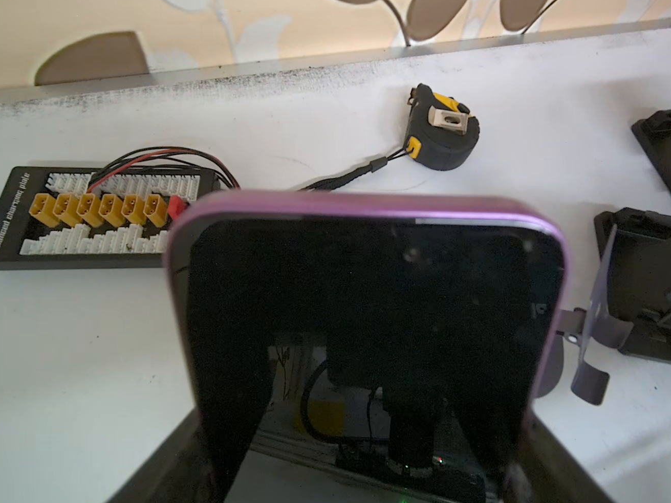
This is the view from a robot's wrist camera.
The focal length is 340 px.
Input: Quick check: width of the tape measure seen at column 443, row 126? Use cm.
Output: around 6.0 cm
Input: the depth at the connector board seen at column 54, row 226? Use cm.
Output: around 23.5 cm
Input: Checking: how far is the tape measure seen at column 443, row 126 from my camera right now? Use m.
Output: around 0.290 m
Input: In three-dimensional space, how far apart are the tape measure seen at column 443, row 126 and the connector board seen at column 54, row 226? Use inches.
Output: around 11.7 in
